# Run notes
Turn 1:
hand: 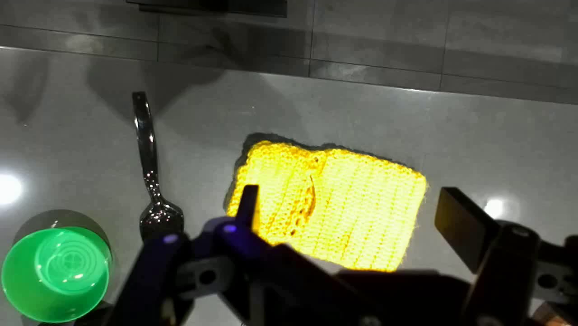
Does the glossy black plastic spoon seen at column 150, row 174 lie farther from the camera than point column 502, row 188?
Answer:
No.
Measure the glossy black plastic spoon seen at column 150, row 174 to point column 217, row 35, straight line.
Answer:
0.997 m.
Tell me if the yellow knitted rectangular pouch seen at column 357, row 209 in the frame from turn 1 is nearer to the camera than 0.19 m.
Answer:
No.
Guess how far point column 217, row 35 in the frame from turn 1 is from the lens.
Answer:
1.289 m.
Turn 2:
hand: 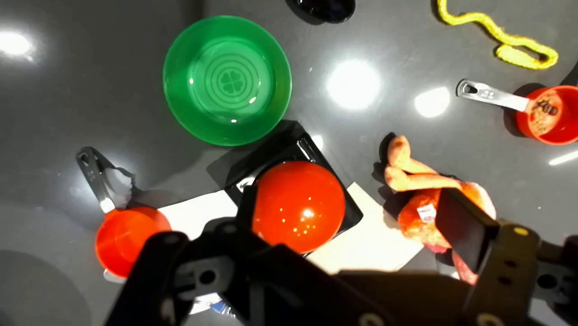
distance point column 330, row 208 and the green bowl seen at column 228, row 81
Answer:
0.173 m.
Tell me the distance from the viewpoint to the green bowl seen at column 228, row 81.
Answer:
0.352 m.
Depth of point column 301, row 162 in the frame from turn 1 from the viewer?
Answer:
0.448 m.
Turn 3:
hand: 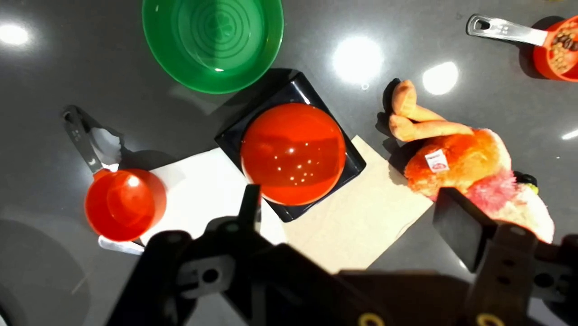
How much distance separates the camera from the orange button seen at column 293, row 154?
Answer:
0.258 m.
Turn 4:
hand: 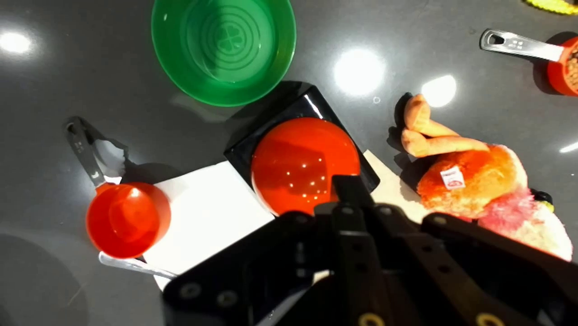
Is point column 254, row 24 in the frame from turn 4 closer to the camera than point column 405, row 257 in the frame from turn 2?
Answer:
Yes.
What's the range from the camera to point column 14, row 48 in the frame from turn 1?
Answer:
0.408 m.
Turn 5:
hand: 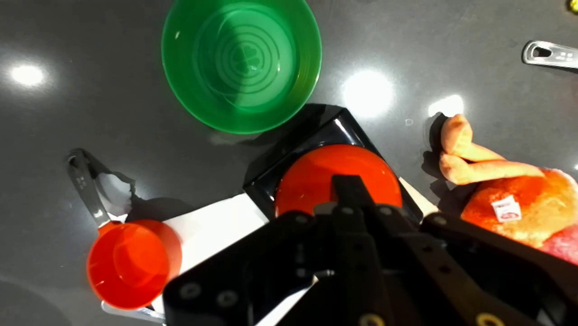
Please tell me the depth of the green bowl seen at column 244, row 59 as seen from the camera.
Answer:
0.291 m.
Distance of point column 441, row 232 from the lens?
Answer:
0.115 m.
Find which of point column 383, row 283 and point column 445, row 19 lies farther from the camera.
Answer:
Point column 445, row 19.
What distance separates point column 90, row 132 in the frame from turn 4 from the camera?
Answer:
0.340 m.
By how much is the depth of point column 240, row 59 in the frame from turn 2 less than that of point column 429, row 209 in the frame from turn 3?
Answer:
0.060 m.
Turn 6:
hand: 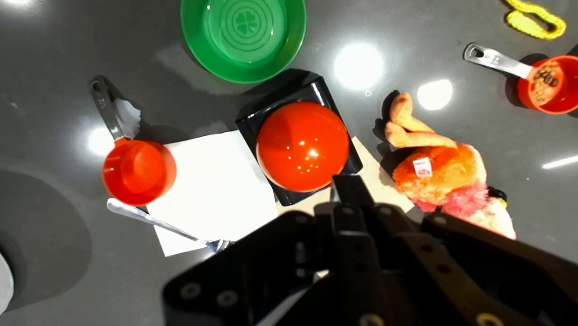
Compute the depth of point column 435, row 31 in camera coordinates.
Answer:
0.375 m.
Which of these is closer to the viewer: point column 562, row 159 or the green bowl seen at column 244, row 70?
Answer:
The green bowl seen at column 244, row 70.
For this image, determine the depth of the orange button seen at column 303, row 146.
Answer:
0.295 m.
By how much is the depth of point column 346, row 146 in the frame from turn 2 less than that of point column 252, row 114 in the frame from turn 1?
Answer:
0.076 m.
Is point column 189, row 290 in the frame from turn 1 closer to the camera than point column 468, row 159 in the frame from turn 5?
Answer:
Yes.
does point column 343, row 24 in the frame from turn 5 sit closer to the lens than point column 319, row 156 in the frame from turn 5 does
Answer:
No.
